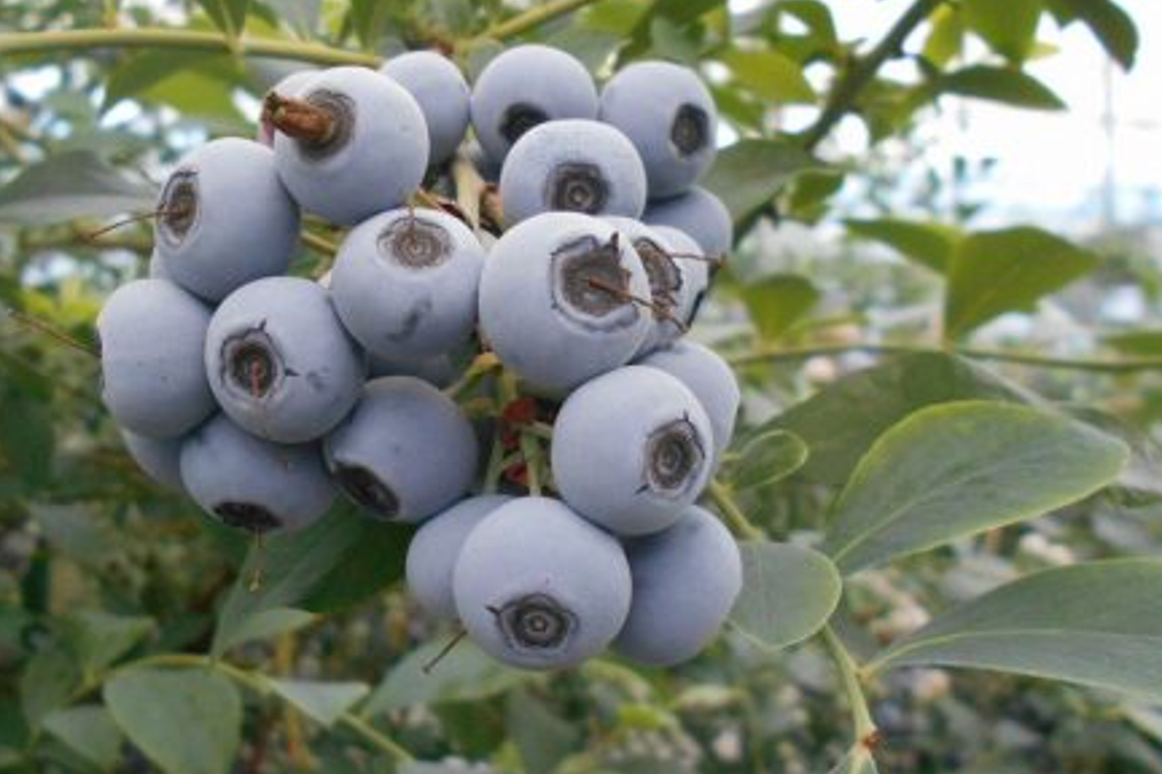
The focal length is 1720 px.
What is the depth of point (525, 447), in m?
0.161
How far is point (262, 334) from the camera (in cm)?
15.3
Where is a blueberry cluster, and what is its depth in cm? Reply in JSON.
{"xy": [442, 305], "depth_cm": 15.3}
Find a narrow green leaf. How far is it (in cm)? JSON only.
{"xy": [964, 477], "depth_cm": 17.0}
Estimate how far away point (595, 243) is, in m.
0.149
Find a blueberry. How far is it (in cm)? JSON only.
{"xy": [563, 299], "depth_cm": 14.8}
